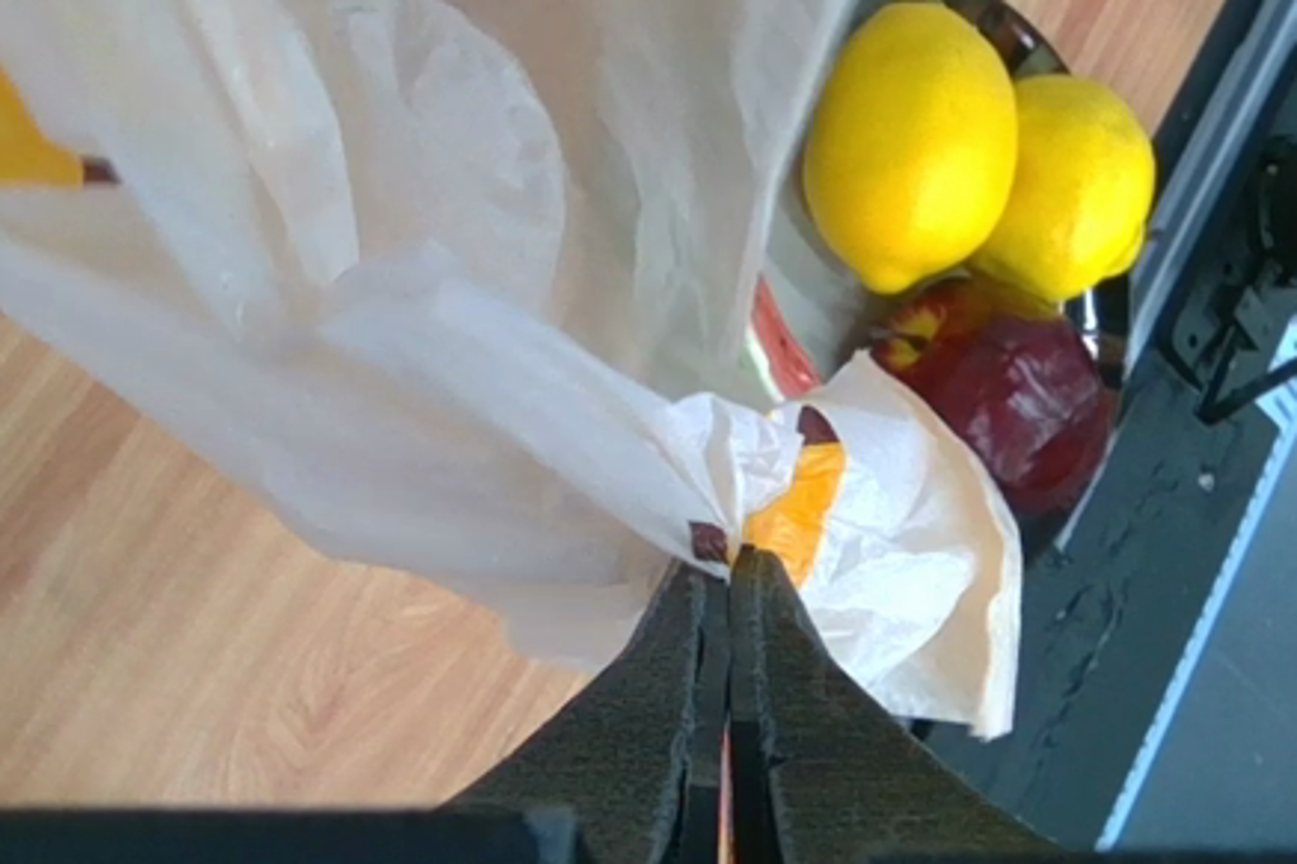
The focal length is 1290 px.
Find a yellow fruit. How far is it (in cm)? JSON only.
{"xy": [915, 111], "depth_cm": 38.9}
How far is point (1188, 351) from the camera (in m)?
0.558
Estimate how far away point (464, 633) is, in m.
0.375
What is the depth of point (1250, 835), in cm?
61.5
